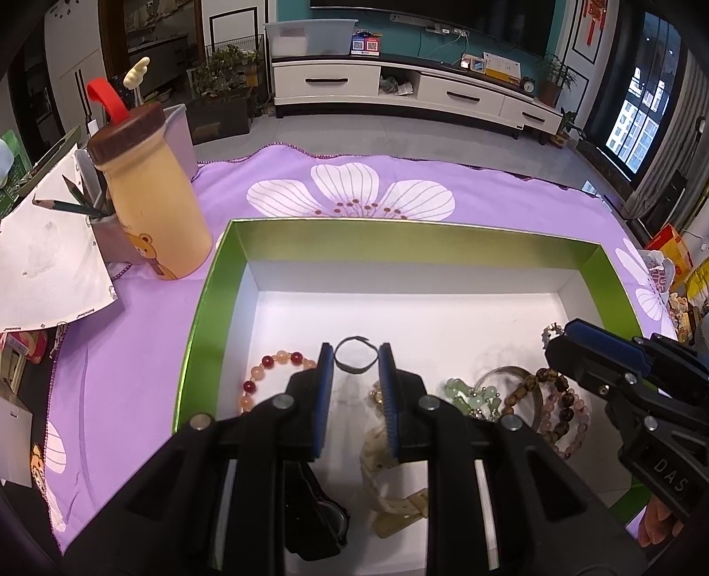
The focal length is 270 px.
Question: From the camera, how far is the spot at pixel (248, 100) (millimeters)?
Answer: Estimated at 1188 mm.

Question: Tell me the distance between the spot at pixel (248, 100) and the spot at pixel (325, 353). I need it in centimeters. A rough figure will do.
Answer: They're about 160 cm apart.

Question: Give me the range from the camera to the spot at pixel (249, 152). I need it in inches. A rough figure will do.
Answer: Somewhere near 46 in.

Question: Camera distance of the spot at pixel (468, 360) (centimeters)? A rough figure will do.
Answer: 17 cm from the camera.

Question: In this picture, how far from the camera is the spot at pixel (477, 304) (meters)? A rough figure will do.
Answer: Roughly 0.20 m.

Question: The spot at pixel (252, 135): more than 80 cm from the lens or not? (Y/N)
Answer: Y

